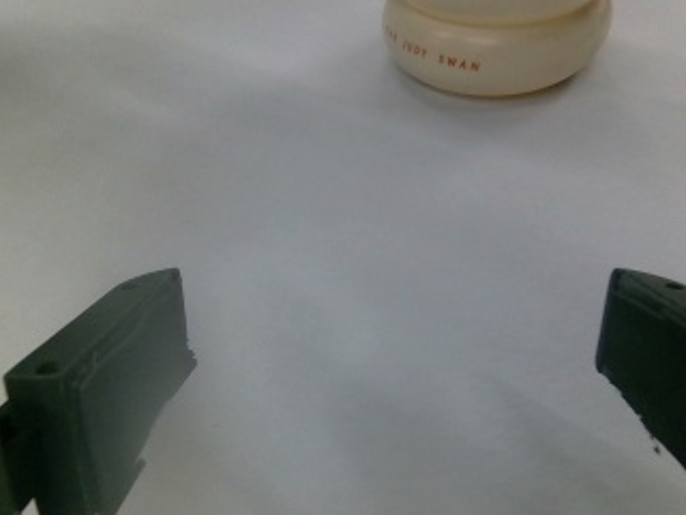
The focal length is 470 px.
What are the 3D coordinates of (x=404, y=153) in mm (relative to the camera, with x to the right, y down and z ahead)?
(25, -43, 192)

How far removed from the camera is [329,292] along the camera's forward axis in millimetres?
153

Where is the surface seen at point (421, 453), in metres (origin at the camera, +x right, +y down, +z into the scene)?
(0.020, 0.050, 0.118)

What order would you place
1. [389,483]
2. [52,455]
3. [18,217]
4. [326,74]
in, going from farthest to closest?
[326,74]
[18,217]
[389,483]
[52,455]

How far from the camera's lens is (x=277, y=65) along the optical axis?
247 mm

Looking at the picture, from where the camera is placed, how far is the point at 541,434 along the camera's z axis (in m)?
0.118

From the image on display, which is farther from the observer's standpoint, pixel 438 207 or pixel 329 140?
pixel 329 140

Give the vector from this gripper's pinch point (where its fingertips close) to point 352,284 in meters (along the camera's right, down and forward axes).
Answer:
(-0.007, 0.000, 0.041)

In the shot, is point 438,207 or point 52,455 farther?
point 438,207

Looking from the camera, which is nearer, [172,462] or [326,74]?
[172,462]

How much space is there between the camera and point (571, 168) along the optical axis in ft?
0.577

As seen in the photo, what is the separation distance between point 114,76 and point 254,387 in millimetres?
212

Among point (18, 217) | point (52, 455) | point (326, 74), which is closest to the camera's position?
point (52, 455)

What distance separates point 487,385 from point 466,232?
0.183 ft

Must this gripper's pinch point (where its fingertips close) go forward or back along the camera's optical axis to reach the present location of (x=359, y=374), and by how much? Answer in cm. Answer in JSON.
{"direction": "forward", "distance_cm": 2.2}

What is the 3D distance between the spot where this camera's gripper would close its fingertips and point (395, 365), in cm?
3.2

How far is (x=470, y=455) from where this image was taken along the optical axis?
0.116 metres

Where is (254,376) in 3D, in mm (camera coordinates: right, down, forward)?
(-26, 35, 137)

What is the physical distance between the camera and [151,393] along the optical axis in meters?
0.081

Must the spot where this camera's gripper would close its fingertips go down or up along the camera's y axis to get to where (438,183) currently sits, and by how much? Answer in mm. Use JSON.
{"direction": "up", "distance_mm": 37}

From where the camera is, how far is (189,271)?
165 mm

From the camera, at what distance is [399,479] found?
11.5cm

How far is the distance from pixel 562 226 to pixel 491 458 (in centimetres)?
8.4

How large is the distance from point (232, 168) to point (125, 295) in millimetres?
124

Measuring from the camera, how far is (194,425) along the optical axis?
5.10 inches

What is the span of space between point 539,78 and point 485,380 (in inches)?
5.34

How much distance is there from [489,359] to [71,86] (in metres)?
0.259
